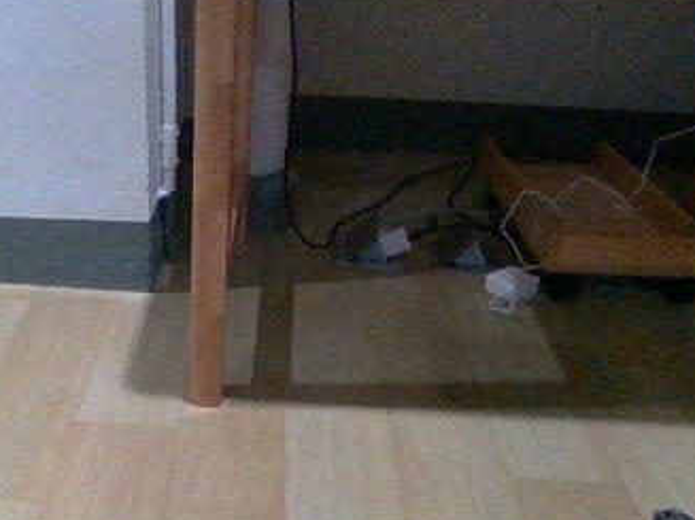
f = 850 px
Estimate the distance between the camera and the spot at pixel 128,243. Approximately 1.251 metres.
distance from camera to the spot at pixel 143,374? Looks like 1.041 metres.
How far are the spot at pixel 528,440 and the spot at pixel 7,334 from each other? About 0.681 metres, straight-line.
